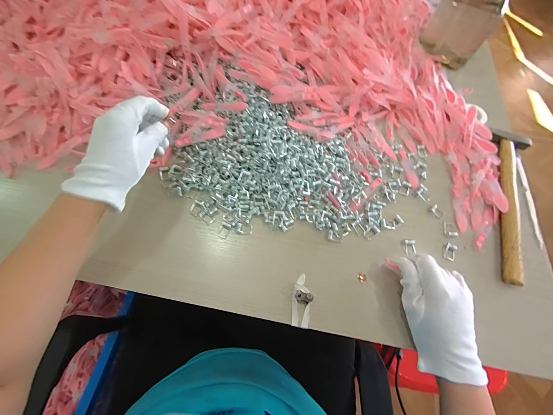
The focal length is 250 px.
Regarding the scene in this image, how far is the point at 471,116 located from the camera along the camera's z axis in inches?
16.77

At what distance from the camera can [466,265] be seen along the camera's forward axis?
0.345 meters

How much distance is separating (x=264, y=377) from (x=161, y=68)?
1.698 feet

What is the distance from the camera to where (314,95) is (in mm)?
412

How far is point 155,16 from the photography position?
1.293ft

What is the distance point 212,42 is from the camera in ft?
1.361

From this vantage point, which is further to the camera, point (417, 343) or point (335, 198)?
point (335, 198)

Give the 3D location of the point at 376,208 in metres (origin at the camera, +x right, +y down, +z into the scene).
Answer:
(0.151, 0.001, 0.371)

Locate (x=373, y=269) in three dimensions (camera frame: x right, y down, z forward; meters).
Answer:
(0.133, 0.085, 0.337)

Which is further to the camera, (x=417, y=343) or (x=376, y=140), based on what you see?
(x=376, y=140)

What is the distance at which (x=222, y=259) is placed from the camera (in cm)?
33.7

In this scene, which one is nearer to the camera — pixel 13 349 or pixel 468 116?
pixel 13 349

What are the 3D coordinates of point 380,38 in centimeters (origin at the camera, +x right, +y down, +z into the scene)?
(19.6, -32.0, 46.7)

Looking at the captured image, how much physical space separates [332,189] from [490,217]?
0.792ft

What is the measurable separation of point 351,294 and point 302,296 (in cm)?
6.9

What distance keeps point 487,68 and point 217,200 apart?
1.969 feet

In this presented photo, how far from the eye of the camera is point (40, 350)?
0.261 metres

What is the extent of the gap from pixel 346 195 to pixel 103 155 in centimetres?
31.5

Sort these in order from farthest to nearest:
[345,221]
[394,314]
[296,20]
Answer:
[296,20] > [345,221] > [394,314]

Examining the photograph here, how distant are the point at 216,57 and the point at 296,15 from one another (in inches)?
6.70

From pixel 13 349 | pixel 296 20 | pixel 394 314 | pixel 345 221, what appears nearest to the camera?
pixel 13 349

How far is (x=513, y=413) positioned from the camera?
940 mm

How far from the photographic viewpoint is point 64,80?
383 mm
